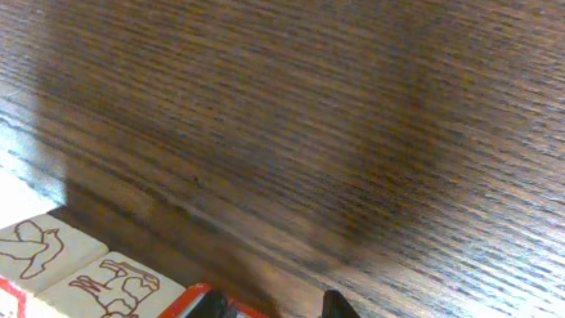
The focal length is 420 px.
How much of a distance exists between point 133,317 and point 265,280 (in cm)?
3.6

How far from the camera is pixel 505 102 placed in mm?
88

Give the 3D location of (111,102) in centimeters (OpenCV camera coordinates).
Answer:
(-5.0, -1.7, 12.1)

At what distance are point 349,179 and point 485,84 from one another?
0.036 meters

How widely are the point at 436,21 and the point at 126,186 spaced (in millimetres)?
96

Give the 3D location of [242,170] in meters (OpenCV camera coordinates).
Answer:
(-0.011, 0.003, 0.111)

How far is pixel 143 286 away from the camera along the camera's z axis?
0.392ft

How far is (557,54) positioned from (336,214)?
0.058m

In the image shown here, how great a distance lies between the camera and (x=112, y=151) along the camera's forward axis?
0.125 m

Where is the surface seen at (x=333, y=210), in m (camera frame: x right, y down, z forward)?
(0.013, 0.013, 0.105)

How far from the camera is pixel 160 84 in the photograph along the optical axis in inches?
4.50

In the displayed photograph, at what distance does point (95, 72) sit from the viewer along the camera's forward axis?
121mm

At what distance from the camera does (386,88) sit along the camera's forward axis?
0.095 meters

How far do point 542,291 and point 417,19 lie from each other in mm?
66

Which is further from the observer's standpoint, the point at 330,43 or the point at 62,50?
the point at 62,50

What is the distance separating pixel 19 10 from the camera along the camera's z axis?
0.412 feet

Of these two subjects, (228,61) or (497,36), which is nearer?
(497,36)

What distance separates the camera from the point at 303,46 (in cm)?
9.9

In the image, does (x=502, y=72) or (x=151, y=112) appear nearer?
(x=502, y=72)

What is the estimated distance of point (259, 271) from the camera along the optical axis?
0.116m

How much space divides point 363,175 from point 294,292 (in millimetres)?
39
